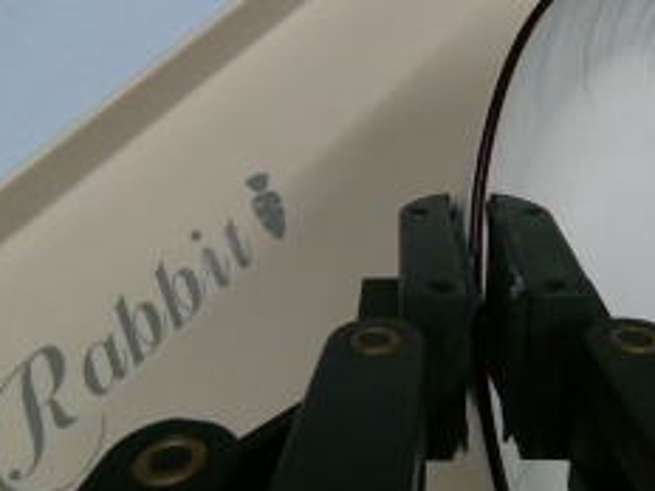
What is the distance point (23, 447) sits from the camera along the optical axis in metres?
0.16

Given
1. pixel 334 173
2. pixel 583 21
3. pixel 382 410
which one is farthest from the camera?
pixel 334 173

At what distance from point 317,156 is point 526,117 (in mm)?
61

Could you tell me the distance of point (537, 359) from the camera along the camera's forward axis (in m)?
0.08

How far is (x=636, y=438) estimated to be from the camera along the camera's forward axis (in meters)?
0.06

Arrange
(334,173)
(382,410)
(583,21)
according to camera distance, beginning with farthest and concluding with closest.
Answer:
(334,173) → (583,21) → (382,410)

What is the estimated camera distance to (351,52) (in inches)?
7.45

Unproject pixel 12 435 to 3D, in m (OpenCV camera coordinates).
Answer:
(-0.076, 0.047, 0.165)

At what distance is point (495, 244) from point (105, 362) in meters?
0.11

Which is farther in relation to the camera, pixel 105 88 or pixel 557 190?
pixel 105 88

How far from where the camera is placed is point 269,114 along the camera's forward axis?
7.26 inches

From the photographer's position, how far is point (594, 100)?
159 mm

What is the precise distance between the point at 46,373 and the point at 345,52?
12.1cm

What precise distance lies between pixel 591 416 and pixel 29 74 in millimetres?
180

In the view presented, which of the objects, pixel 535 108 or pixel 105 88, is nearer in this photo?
pixel 535 108

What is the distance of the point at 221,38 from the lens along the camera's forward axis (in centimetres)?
18.1

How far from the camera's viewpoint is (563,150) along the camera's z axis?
0.16 m

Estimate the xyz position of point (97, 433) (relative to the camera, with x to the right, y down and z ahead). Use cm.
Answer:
(-5.6, 4.7, 16.4)

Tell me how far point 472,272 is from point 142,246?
0.11 m

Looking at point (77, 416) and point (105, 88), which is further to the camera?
point (105, 88)

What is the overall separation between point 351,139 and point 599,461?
0.423 ft

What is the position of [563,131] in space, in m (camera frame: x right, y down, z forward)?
(0.064, -0.031, 0.159)

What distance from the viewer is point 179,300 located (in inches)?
6.77
